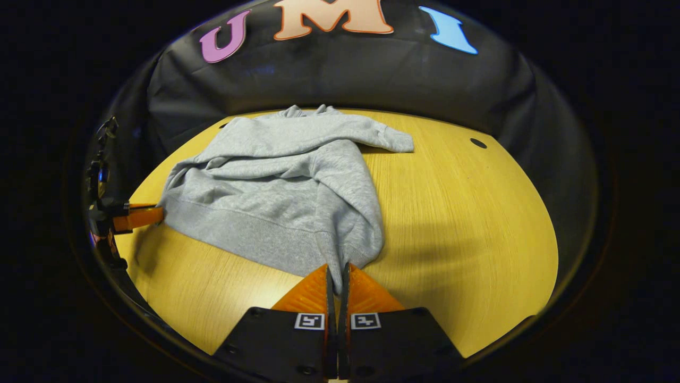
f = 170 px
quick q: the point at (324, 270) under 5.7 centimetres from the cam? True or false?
False.
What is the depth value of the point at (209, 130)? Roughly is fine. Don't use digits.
Forty-six centimetres.
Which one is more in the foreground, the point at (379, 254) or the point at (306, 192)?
The point at (379, 254).
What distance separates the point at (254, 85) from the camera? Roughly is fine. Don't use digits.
Forty-three centimetres.
